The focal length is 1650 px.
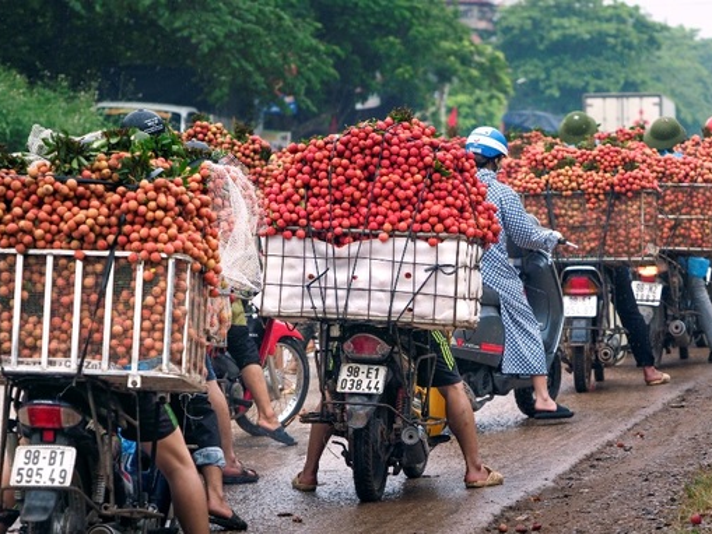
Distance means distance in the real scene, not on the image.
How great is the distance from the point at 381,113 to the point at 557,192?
35.9 meters

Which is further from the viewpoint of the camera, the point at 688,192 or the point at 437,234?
the point at 688,192

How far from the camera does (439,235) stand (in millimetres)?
7781

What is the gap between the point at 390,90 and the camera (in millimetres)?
45490

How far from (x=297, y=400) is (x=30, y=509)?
17.7 ft

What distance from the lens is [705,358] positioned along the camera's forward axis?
15.3 meters

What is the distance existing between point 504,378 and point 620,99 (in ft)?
153

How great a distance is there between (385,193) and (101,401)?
91.4 inches

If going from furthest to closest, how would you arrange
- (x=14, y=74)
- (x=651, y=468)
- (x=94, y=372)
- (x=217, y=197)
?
(x=14, y=74), (x=651, y=468), (x=217, y=197), (x=94, y=372)

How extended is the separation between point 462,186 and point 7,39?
2783 centimetres

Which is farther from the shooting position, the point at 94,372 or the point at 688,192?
the point at 688,192

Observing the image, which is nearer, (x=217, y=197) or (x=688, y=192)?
(x=217, y=197)

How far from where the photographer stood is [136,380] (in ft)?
18.7

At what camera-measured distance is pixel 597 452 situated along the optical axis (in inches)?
384

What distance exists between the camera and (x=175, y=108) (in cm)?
3158

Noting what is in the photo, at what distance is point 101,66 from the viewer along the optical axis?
35.7 m

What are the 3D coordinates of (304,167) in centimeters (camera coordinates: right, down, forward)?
(-25, -49, 805)

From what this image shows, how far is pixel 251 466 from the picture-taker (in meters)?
9.53

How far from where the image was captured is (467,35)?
168 feet

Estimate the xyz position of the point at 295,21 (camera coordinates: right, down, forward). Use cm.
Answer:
(-134, -548, 3683)

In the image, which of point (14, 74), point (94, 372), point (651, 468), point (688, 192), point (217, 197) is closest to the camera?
point (94, 372)

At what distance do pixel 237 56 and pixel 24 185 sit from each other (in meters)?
28.6

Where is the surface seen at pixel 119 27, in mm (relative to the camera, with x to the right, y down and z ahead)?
(-4949, -5025, 34640)
